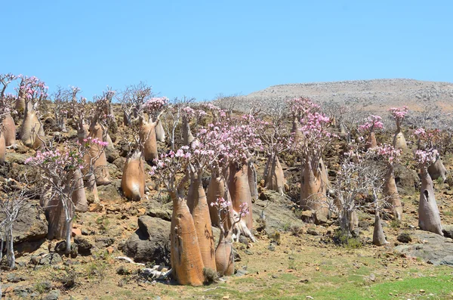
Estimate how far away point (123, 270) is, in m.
10.742
